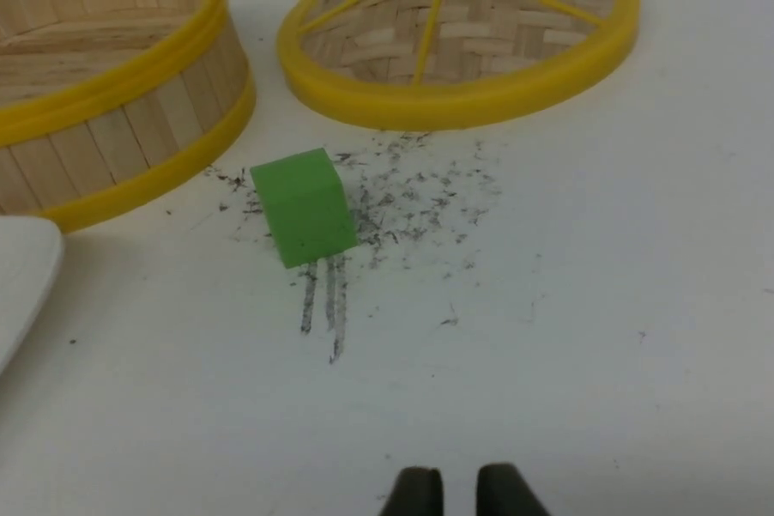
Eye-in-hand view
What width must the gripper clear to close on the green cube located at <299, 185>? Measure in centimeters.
3 cm.
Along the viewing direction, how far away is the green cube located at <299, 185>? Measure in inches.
13 in.
